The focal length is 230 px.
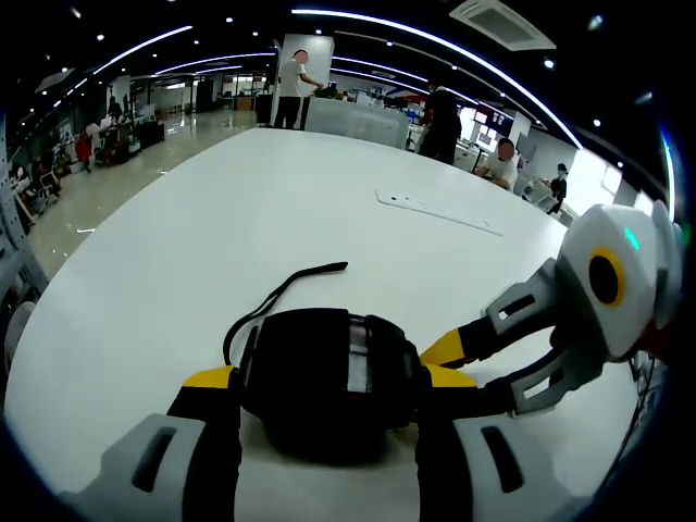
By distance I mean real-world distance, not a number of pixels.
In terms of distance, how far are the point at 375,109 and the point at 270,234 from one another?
0.931m

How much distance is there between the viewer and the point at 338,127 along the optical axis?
34.52 inches

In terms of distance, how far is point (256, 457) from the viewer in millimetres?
102

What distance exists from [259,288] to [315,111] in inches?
37.71

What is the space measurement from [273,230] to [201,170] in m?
0.295

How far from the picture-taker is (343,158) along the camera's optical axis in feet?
1.894

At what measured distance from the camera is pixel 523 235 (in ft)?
1.543

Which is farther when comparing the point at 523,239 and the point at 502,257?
the point at 523,239

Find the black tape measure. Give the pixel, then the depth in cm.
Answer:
(321, 353), 8.8 cm

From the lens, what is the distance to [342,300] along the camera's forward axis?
214 millimetres

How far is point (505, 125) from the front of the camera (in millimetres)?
3737

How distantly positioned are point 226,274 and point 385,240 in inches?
7.94

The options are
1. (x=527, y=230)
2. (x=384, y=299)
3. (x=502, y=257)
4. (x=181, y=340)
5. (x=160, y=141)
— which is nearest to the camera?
(x=181, y=340)

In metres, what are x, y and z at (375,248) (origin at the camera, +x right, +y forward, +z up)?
(0.050, 0.285, 0.023)

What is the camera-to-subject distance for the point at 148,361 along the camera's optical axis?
0.127 metres

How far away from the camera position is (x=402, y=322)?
0.205 meters

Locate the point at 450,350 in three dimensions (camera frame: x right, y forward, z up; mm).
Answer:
(78, 135, -57)
